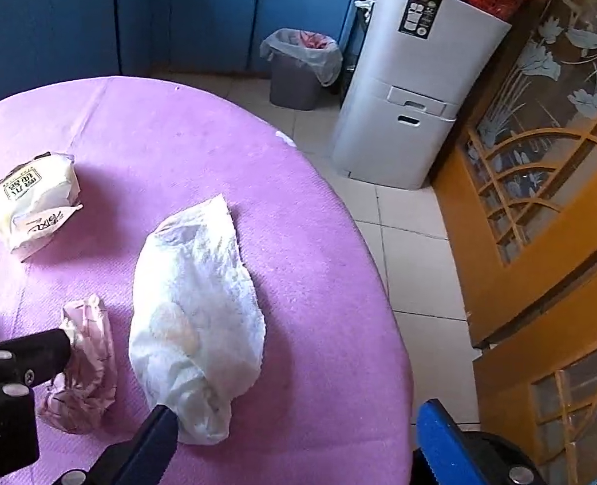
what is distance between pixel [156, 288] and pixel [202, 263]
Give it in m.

approx 0.030 meters

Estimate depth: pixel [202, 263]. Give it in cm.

Pixel [202, 263] sits about 15.5 centimeters away.

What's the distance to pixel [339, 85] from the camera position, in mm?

I'd say 1451 millimeters.

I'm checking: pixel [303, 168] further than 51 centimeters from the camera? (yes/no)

no

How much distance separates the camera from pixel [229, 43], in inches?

About 52.9 inches.

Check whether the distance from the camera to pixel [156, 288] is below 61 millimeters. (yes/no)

no

